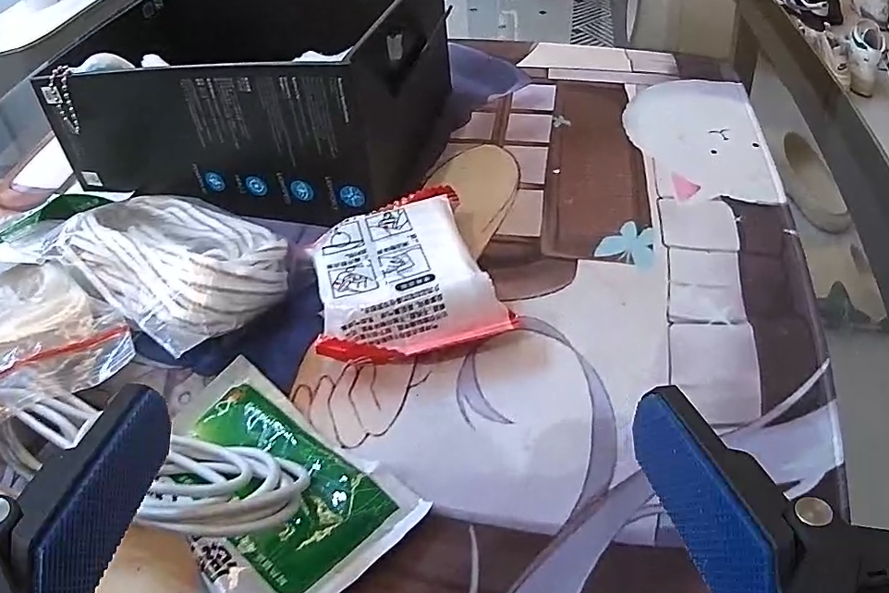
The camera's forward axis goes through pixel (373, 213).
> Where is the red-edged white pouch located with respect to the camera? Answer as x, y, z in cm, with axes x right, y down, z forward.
(0.0, 1.6, 17.0)
